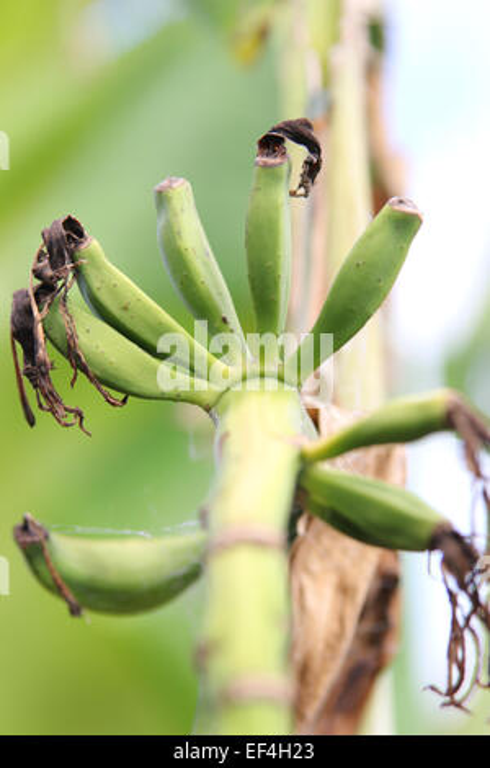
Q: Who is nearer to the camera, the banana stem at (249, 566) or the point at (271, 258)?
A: the banana stem at (249, 566)
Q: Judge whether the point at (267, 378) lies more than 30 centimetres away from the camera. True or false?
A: True.
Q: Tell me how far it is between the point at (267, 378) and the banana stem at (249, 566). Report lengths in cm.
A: About 17.0 centimetres.
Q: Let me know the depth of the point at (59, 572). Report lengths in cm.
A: The camera is 76.5 centimetres from the point at (59, 572).
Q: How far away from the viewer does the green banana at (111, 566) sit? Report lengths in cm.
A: About 75.8 centimetres.
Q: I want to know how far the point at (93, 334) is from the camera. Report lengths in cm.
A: The depth is 82.4 centimetres.
